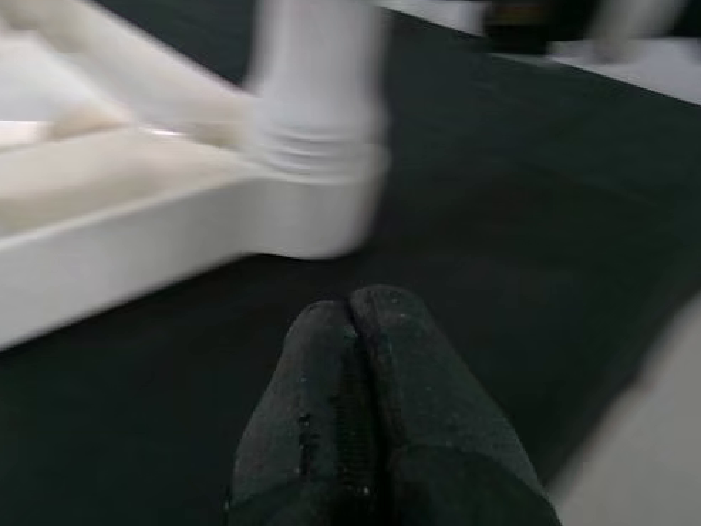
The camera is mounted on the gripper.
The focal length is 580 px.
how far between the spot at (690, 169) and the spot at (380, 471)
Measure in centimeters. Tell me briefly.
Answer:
About 37.0 cm, straight-line.
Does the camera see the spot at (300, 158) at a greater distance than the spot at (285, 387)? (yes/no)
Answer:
Yes
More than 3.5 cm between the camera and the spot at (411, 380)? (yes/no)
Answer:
Yes
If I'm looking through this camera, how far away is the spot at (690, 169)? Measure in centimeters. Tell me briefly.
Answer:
About 36.2 cm from the camera.
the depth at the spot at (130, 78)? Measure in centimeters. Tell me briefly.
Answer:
Maybe 34.4 cm.
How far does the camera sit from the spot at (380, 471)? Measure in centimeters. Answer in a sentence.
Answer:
The spot at (380, 471) sits about 6.3 cm away.
